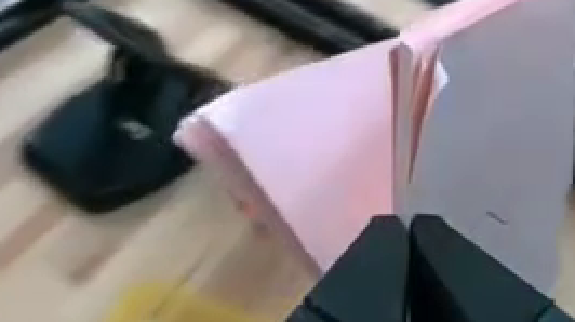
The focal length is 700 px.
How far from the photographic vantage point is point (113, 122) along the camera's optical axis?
1.693 feet

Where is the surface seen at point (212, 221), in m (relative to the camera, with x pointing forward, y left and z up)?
(0.493, 0.050, -0.041)

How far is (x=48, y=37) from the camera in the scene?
583mm

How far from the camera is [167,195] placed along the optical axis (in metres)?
0.499

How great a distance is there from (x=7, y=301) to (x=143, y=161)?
129mm

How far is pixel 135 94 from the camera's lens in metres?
0.540

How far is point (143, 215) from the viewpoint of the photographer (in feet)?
1.581

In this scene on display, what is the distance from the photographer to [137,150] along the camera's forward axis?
0.503 metres

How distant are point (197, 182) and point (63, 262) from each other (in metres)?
0.112

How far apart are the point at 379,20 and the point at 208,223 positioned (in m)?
0.317

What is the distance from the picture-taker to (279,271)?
1.563ft

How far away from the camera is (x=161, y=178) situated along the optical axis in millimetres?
497

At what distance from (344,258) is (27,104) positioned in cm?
48.2

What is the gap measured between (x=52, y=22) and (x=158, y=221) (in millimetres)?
221

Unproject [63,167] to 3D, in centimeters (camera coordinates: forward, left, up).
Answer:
(47.8, 14.6, -0.4)

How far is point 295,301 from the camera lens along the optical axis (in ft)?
1.517

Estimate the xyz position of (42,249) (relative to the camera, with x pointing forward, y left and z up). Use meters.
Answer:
(0.444, 0.148, -0.053)
